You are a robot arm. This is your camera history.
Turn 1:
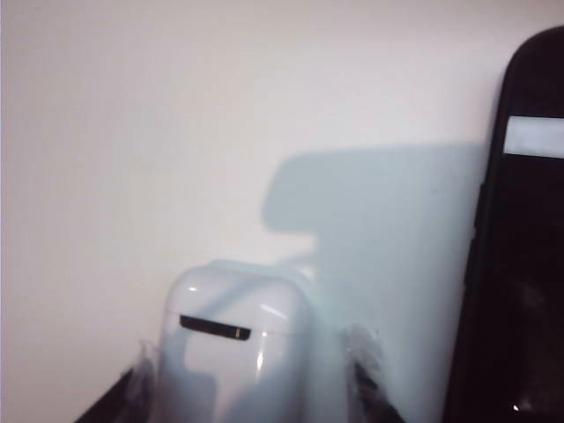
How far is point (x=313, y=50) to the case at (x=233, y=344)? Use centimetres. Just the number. 9.7
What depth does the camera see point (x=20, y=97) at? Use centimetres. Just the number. 19.5
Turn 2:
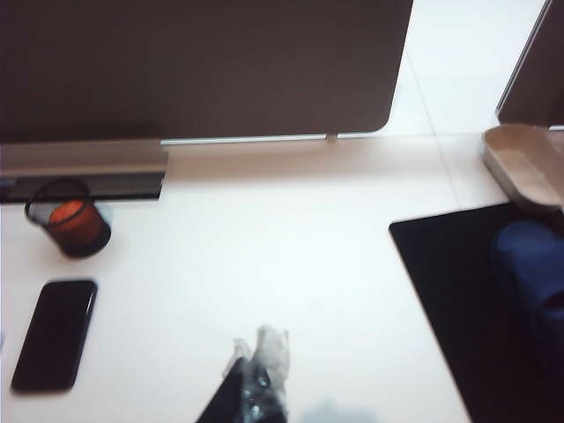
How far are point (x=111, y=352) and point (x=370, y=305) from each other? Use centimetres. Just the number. 36.6
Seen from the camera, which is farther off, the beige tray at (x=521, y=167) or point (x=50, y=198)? beige tray at (x=521, y=167)
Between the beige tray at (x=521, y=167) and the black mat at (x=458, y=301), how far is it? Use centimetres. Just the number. 30.5
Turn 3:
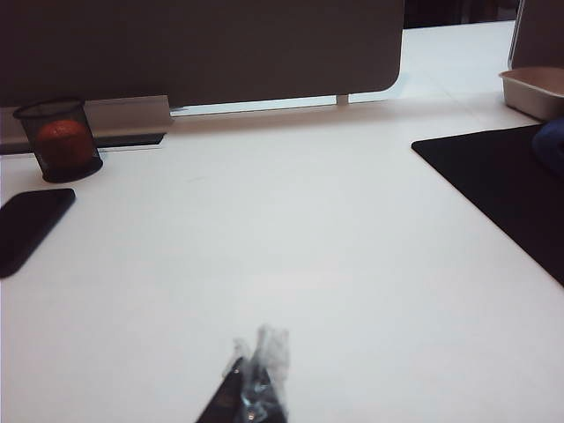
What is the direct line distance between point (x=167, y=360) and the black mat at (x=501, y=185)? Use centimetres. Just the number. 40.2
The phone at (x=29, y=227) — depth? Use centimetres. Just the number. 45.3
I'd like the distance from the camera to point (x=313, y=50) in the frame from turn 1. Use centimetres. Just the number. 13.6
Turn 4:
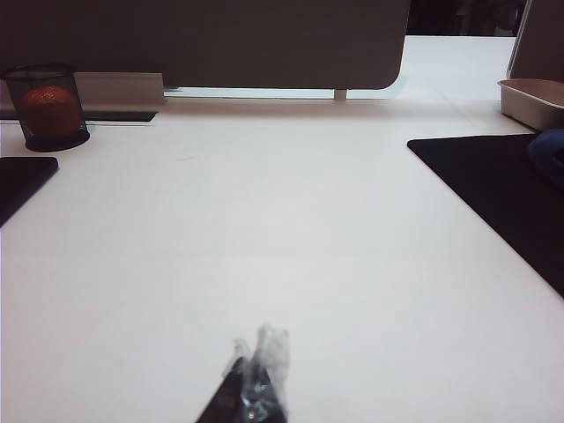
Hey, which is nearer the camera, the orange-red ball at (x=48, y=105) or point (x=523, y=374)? point (x=523, y=374)
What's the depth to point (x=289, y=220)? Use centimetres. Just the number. 40.7
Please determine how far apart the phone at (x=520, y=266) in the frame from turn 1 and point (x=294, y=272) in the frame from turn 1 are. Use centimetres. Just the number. 6.0
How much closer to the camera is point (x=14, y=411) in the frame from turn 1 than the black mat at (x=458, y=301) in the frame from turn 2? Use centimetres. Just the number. 42.0
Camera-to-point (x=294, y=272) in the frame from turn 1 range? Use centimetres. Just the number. 12.3
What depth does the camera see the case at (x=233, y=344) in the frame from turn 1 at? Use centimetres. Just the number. 10.2
